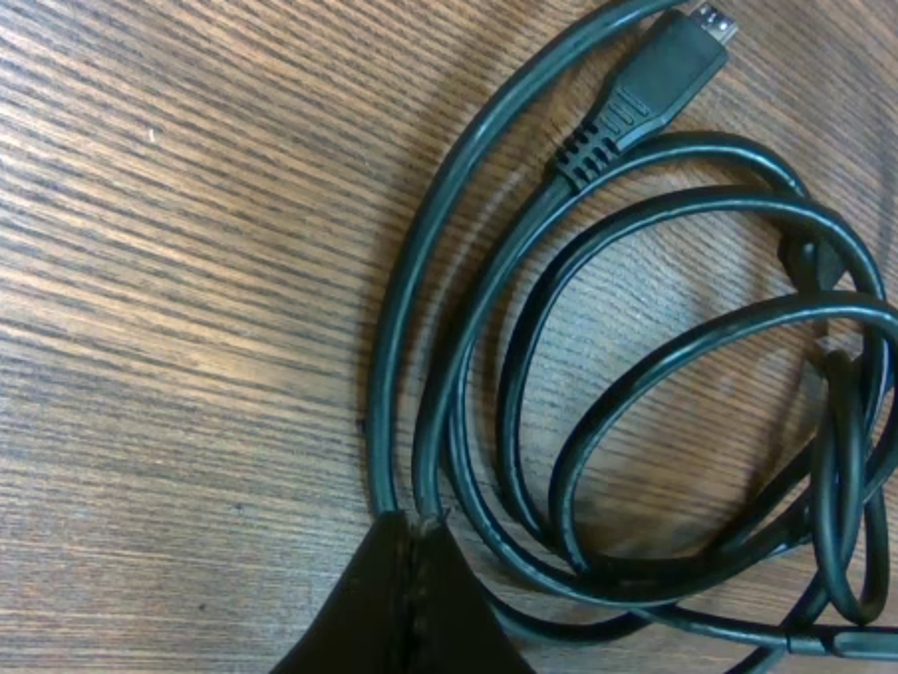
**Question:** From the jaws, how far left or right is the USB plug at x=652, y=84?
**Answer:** Roughly 4.6 cm to the right.

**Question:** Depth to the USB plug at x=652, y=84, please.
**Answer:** Looks like 12.3 cm.

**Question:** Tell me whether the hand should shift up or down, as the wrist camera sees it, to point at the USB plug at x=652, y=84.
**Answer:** Move up in the image.

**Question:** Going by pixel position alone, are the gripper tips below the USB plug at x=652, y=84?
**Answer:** Yes.

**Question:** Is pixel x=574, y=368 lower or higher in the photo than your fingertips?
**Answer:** In the photo, pixel x=574, y=368 appears higher than the fingertips.

